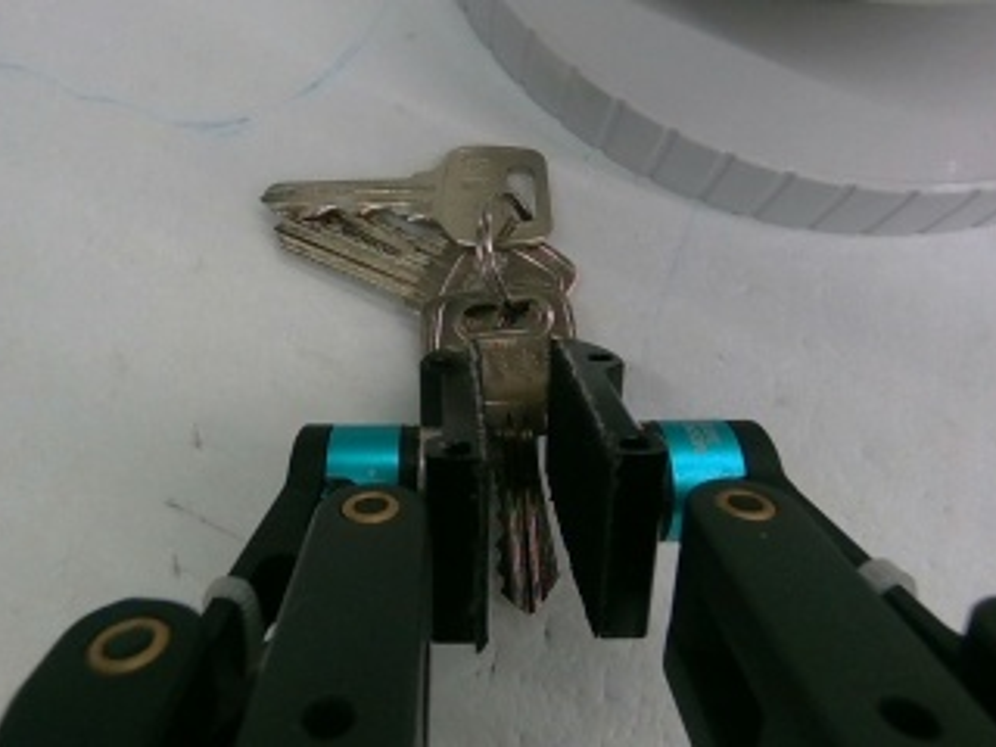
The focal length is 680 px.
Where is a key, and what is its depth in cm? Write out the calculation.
Pixel: (443, 194)
Edge pixels: (266, 196), (549, 196)
Apparent size = 549 − 266 = 283 px
Real size ≈ 5.2 cm
Distance = focal length × real size ÷ apparent size = 680 × 5.2 ÷ 283 = 12.5 cm
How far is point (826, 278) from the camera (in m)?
0.122
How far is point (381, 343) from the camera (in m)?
0.120
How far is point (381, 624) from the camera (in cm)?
5.4
